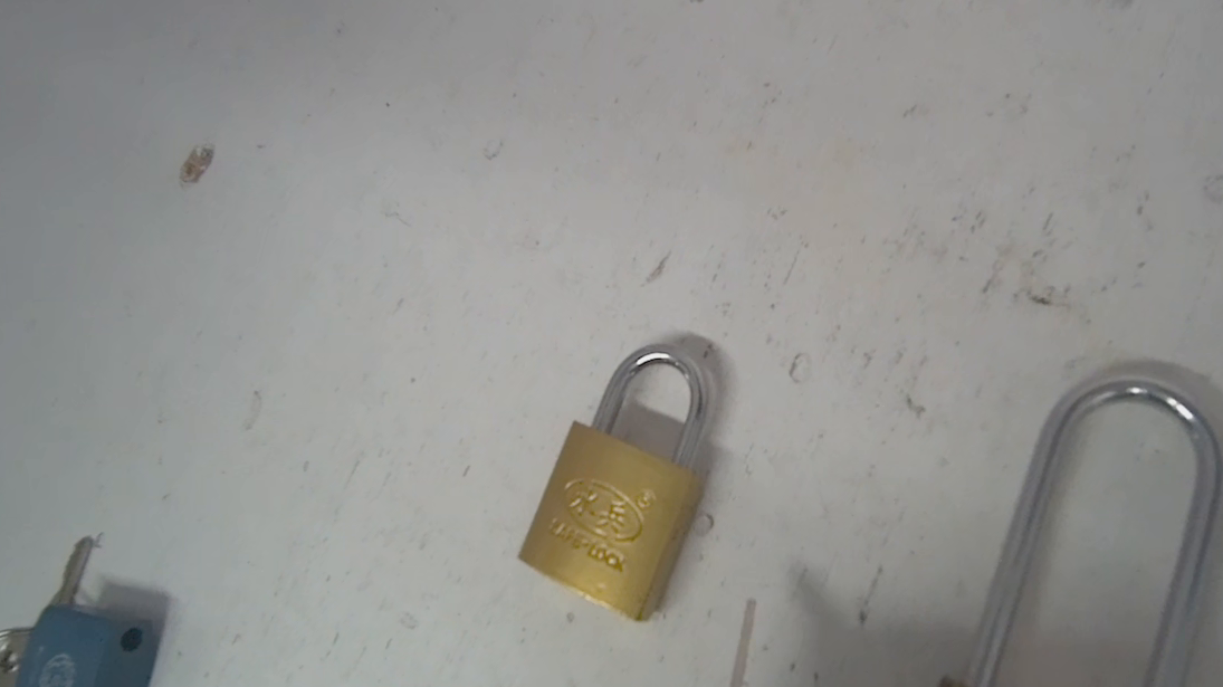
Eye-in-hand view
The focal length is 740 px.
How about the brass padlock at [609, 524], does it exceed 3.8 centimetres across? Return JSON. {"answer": false}
